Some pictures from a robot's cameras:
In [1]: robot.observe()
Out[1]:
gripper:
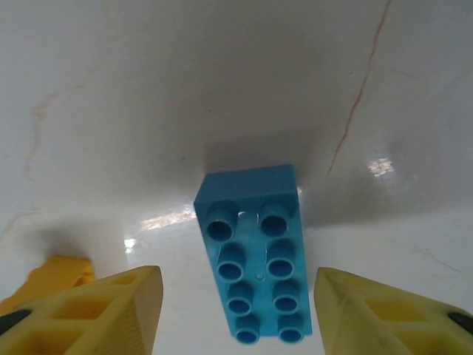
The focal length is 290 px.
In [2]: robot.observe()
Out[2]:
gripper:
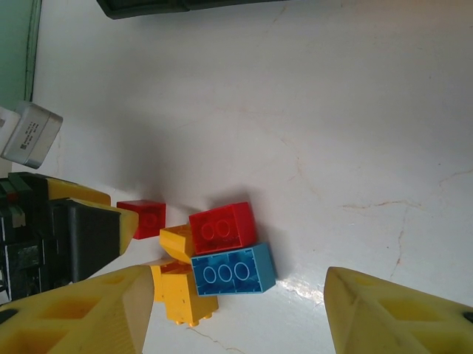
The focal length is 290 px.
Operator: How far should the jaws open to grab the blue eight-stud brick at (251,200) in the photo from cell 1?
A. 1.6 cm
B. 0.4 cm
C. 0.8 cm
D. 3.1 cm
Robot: D
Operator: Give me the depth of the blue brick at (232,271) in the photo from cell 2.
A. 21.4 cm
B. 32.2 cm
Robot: A
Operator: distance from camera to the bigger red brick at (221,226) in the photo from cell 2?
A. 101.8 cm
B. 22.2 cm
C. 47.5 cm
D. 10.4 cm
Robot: B
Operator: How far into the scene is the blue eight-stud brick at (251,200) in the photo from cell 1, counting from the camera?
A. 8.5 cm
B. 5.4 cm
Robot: A
